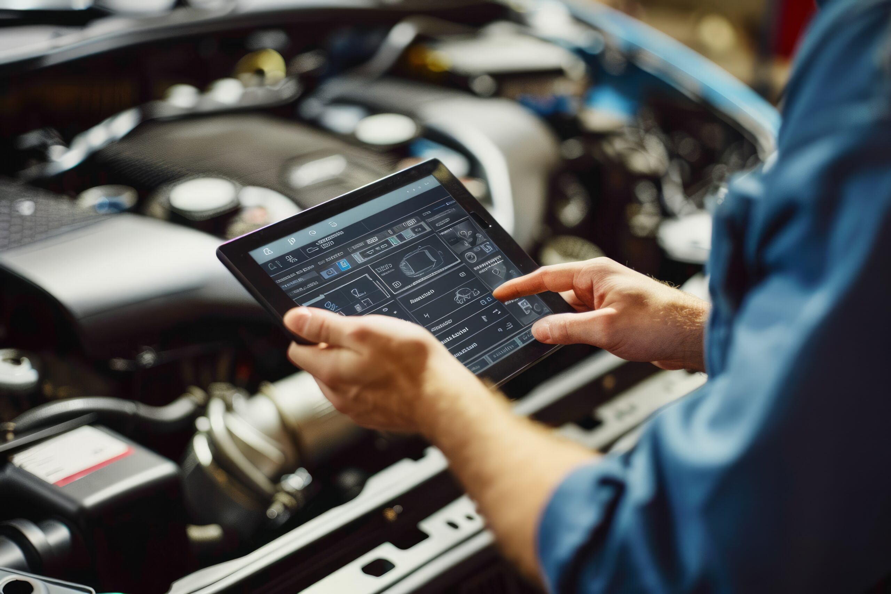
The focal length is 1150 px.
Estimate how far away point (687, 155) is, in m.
1.581
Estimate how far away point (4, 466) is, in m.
0.857
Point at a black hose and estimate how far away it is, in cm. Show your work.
Pixel: (114, 413)
Endpoints: (13, 420), (201, 410)
Size in the image = √((201 − 13)² + (420 − 410)²) = 188 px
Actual size ≈ 15.2 cm
Depth = focal length × actual size / size in the image = 1150 × 15.2 / 188 = 93.0 cm
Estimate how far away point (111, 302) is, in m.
0.936
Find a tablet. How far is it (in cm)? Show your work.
Pixel: (403, 266)
Endpoints: (222, 245), (569, 309)
Size in the image = √((569 − 222)² + (309 − 245)²) = 353 px
Actual size ≈ 26.5 cm
Depth = focal length × actual size / size in the image = 1150 × 26.5 / 353 = 86.3 cm
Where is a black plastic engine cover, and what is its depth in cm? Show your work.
Pixel: (239, 157)
Endpoints: (103, 149), (392, 162)
Size in the image = √((392 − 103)² + (162 − 149)²) = 289 px
Actual size ≈ 29.4 cm
Depth = focal length × actual size / size in the image = 1150 × 29.4 / 289 = 117.0 cm
